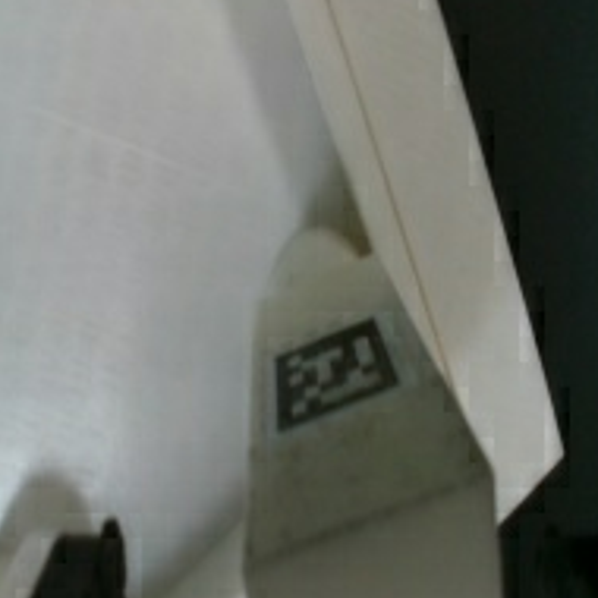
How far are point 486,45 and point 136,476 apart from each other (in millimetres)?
125

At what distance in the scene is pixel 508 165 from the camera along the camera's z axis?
0.145 metres

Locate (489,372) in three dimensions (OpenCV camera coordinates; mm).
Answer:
(47, 10, 124)

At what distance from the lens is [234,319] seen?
0.483 feet

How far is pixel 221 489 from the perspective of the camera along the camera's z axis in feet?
0.510

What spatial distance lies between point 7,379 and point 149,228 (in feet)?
0.165

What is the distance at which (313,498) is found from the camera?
66 millimetres

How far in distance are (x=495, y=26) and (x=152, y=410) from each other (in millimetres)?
117

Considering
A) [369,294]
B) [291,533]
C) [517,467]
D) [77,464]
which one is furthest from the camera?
[77,464]

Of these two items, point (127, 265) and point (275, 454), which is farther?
point (127, 265)

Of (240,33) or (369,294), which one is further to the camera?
(240,33)

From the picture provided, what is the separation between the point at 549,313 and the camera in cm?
15.3

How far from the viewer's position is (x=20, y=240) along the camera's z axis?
142 mm

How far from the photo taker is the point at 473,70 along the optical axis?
14.1 centimetres

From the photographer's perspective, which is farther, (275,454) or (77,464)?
(77,464)

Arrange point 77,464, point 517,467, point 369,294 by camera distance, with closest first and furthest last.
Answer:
1. point 369,294
2. point 517,467
3. point 77,464

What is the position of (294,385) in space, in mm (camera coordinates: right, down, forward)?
(-1, 9, 88)

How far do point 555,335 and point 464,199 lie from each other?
0.058 meters

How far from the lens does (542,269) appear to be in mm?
150

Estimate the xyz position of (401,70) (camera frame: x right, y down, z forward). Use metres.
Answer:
(0.023, -0.029, 0.112)

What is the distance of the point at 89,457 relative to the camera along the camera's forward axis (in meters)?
0.152
